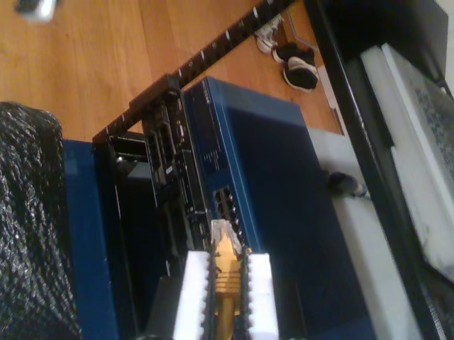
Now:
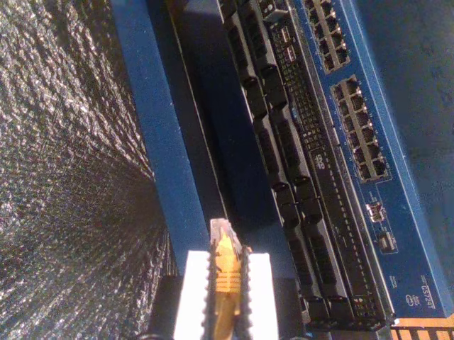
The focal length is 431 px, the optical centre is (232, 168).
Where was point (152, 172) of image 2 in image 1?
[79, 329]
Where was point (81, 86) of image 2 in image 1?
[27, 254]
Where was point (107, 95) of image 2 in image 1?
[49, 260]
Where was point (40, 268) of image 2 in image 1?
out of view
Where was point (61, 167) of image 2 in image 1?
out of view
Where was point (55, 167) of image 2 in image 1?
out of view
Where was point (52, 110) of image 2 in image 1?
out of view
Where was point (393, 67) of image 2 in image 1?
[278, 261]
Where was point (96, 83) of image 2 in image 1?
[41, 251]
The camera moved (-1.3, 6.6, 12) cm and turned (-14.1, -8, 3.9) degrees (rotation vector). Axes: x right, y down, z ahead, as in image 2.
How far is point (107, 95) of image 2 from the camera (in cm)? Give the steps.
Same point in image 1: (49, 260)
Lens distortion: small
Corrected for the turn = (49, 260) rotated by (14.1, 8, -3.9) degrees = (123, 160)
Parallax in y = 160 - 95 = 65 px
Pixels from centre = 160 - 168 = -8 px
Depth = (focal length · move down - pixels from centre · move ahead) / parallax = (431 · 6.6 - (-8) · 12) / 65 = (2844.6 - (-96)) / 65 = 2940.6 / 65 = 45.2 cm
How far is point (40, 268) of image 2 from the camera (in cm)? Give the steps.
Same point in image 1: out of view, so can't triangulate
Depth by eye ≈ 38.0 cm
